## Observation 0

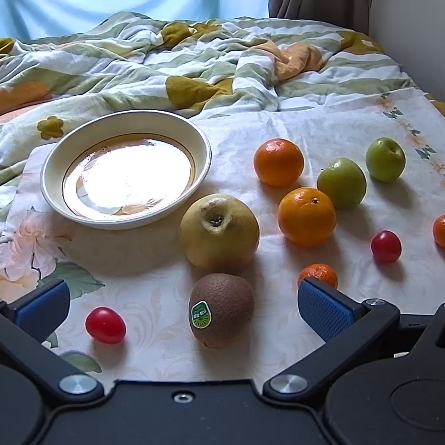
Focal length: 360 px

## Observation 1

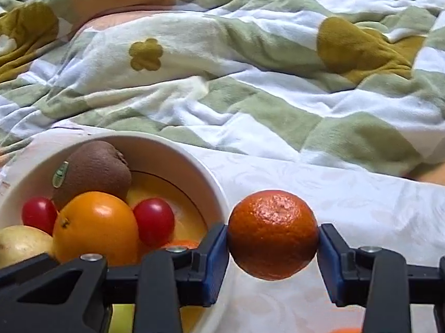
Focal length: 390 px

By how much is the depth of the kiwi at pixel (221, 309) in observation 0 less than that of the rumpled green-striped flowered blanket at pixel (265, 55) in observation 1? 36.5 cm
